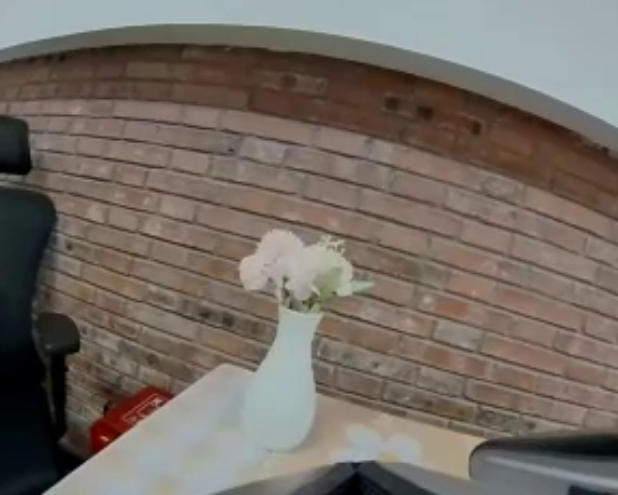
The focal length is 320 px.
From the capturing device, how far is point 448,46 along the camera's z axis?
555 mm

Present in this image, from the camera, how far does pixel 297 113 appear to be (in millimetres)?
762

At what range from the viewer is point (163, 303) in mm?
835

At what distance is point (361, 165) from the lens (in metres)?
0.73

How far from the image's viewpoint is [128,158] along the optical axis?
33.95 inches

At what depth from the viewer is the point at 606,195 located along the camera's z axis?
0.60 metres

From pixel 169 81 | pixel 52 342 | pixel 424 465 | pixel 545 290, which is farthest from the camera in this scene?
pixel 169 81

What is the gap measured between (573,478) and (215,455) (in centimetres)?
40.5

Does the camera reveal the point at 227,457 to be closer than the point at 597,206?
Yes

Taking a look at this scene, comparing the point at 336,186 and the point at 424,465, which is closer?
the point at 424,465

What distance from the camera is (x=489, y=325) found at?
0.66 metres

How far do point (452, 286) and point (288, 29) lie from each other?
644mm

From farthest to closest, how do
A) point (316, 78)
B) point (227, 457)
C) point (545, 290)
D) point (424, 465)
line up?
point (316, 78), point (545, 290), point (424, 465), point (227, 457)

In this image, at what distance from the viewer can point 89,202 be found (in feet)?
2.93

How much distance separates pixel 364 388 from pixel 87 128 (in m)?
1.08

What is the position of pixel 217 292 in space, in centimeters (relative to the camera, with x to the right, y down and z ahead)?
(-23.0, 10.9, 80.1)

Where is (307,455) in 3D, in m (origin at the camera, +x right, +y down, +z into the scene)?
(-0.007, 0.293, 0.405)

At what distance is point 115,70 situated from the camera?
0.88 metres

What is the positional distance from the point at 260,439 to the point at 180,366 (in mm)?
521

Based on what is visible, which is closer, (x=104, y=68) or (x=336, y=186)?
(x=336, y=186)

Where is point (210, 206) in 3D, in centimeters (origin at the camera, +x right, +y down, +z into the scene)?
(-24.1, -10.4, 80.5)

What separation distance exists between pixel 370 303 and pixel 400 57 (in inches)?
20.65

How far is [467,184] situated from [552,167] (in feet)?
0.70
